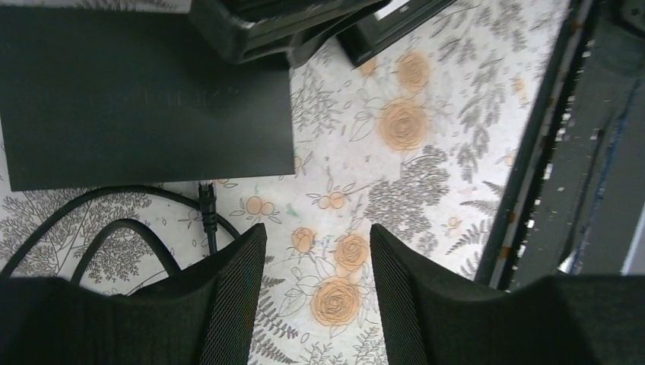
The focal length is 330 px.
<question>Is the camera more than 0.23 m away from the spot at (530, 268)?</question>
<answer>yes</answer>
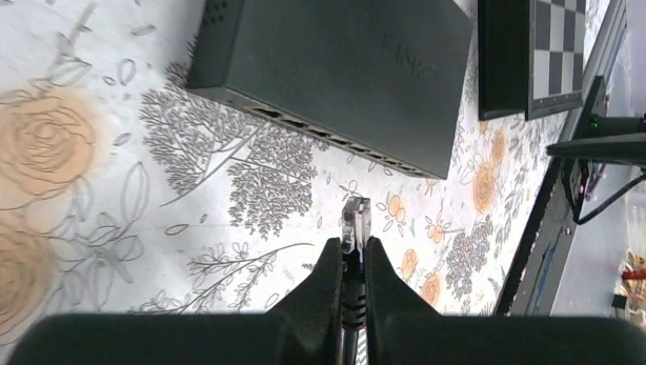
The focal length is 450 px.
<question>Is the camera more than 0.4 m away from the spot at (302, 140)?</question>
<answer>no</answer>
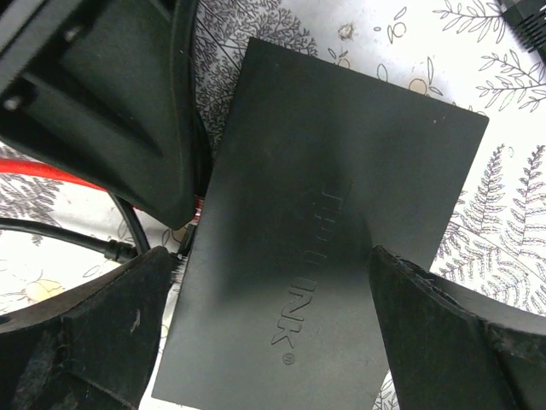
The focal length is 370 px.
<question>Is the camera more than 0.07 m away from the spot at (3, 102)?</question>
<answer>yes</answer>
